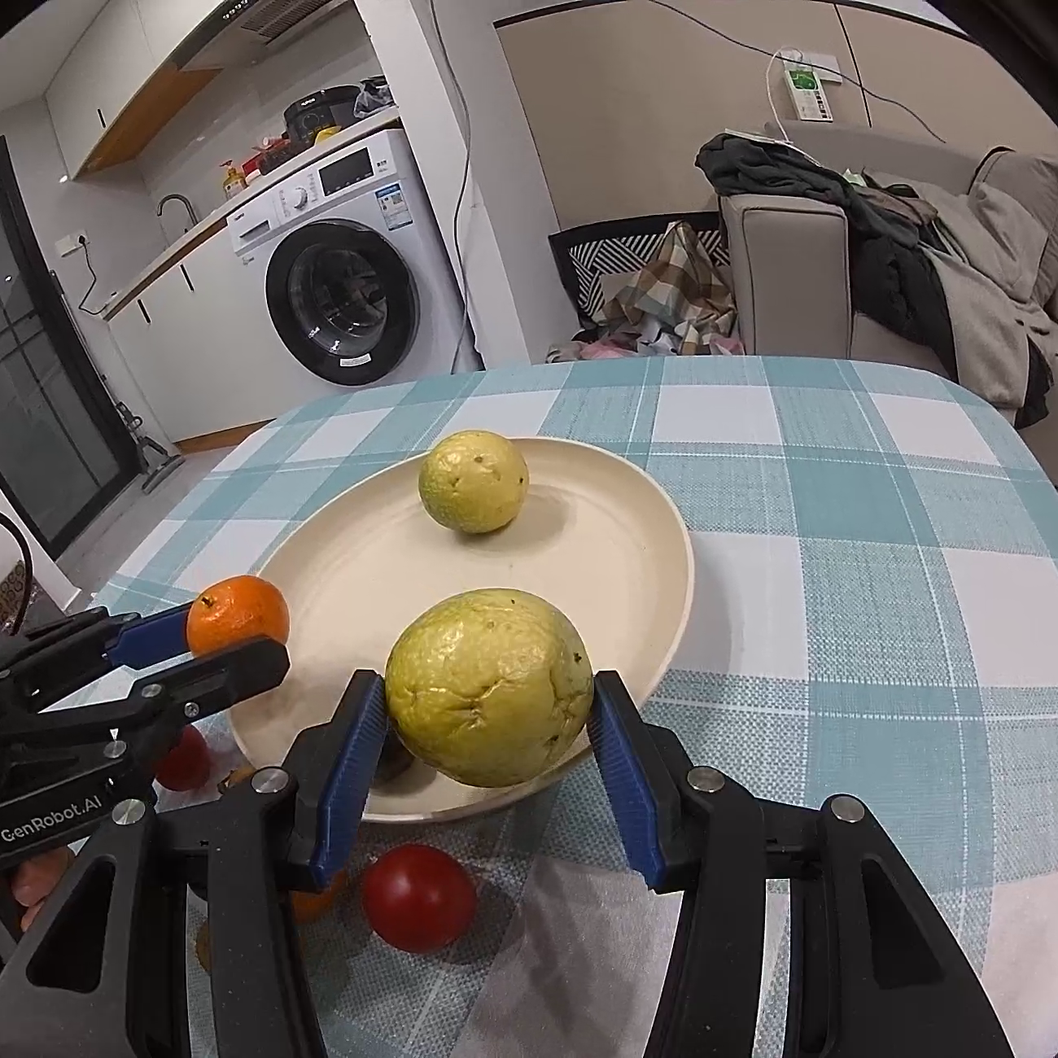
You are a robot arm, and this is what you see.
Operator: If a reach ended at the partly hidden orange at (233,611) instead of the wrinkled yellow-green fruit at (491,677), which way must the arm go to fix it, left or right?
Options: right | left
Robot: right
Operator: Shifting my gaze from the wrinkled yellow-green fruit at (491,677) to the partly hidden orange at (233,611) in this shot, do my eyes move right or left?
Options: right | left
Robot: left
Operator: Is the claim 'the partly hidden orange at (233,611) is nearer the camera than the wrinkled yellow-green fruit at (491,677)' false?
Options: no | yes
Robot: yes
